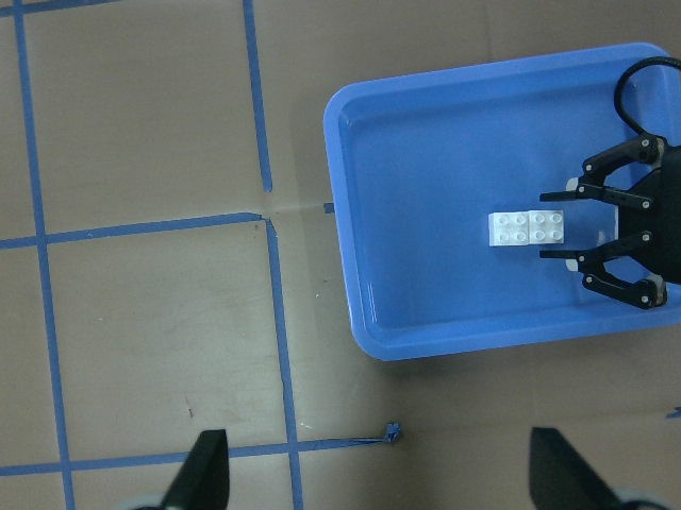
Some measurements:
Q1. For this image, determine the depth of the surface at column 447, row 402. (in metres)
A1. Approximately 0.498 m.

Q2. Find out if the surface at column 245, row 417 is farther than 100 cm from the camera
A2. No

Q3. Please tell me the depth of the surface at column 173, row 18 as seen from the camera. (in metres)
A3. Somewhere near 0.507 m.

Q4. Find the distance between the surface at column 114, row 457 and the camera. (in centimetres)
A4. I'd say 51.2 cm.

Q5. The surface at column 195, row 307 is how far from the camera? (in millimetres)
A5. 508 mm or so.

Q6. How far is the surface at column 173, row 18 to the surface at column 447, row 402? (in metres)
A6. It's about 0.481 m.

